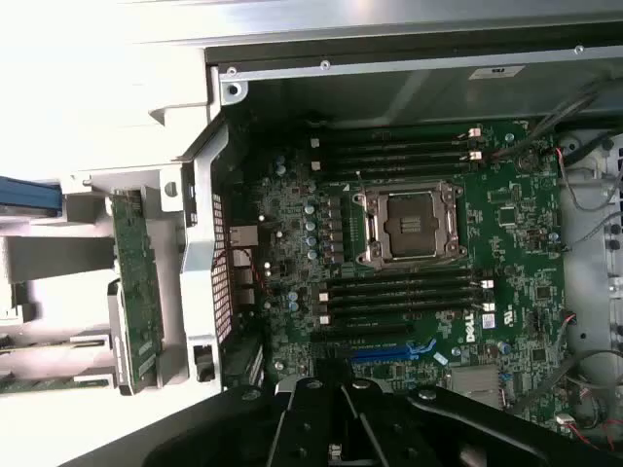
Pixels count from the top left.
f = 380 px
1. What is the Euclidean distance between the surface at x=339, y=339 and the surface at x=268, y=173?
165 mm
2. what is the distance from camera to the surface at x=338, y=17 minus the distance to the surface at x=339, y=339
-157 mm
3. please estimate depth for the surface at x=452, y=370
354 mm
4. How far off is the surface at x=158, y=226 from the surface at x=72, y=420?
209 mm
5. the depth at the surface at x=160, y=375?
329 mm
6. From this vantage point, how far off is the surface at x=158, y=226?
366 mm
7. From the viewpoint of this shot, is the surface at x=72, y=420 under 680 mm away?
yes
